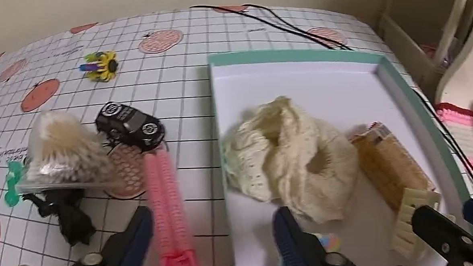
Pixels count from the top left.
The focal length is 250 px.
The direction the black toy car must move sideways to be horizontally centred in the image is right.
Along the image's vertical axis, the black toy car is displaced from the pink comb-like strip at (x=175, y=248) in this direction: up.
